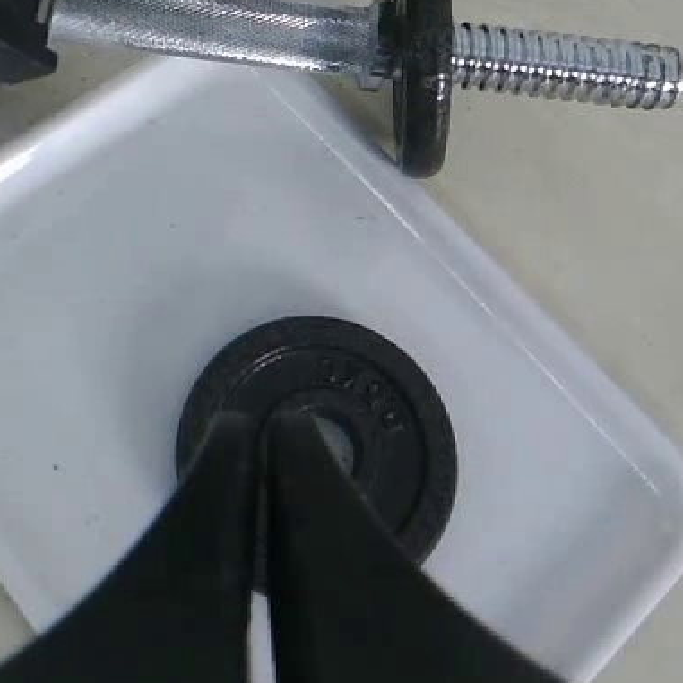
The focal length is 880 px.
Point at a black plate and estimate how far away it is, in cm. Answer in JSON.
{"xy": [407, 445], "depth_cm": 29.1}
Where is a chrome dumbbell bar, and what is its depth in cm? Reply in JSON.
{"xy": [210, 20], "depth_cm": 29.7}
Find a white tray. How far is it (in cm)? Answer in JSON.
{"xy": [67, 312], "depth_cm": 30.6}
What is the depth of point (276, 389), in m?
0.294
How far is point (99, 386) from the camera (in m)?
0.296
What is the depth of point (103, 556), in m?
0.274
